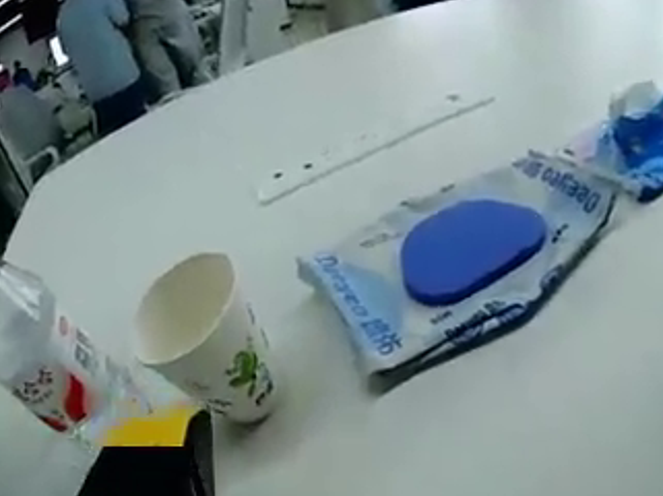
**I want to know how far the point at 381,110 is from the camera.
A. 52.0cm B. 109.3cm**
A.

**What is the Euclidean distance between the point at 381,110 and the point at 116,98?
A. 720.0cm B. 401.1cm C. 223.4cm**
C.

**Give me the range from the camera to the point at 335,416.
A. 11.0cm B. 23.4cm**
B.

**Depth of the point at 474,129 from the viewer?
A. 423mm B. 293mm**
A.

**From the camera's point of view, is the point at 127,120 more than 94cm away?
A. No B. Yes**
B.

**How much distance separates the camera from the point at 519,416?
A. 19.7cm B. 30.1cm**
A.

